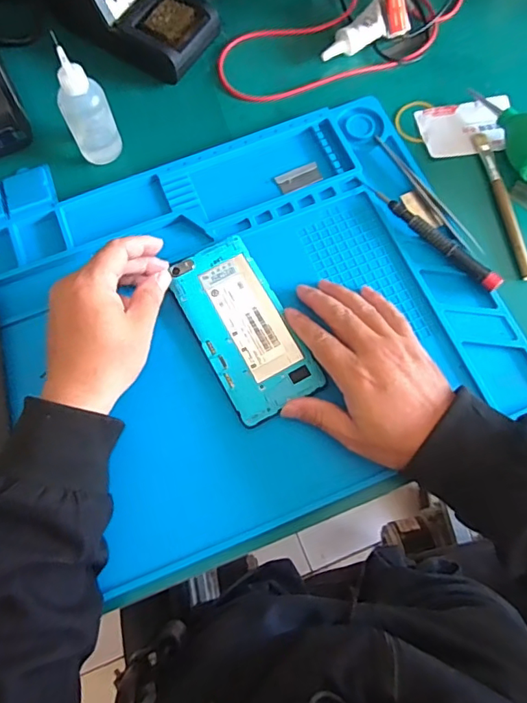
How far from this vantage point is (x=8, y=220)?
0.41 metres

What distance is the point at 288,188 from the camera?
0.43 metres

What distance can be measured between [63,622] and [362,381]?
0.23m

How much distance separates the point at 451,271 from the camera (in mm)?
401

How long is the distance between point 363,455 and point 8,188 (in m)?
0.36

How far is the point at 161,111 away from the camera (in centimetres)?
45.1

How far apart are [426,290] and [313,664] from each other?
1.018 feet

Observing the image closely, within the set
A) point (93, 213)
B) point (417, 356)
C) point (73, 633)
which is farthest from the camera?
point (93, 213)

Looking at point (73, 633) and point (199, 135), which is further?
point (199, 135)

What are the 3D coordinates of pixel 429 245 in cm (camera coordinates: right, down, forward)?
(13.3, -8.6, 40.6)

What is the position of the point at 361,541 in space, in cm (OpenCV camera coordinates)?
(19.2, 37.4, 101.5)

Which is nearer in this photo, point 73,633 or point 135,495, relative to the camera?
point 73,633

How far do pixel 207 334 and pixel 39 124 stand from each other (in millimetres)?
254

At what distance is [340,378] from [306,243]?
0.426 feet

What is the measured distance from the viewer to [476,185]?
0.43 m

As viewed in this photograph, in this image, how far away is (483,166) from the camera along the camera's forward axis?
43.6cm

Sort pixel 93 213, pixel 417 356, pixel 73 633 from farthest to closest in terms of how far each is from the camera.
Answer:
pixel 93 213, pixel 417 356, pixel 73 633

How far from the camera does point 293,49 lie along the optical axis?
469mm

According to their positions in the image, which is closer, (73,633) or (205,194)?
(73,633)

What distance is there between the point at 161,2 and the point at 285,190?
209 millimetres

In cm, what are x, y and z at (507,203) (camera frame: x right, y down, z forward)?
(20.1, -12.3, 42.1)

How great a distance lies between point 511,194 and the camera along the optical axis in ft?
1.42

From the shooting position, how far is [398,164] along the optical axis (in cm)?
42.9
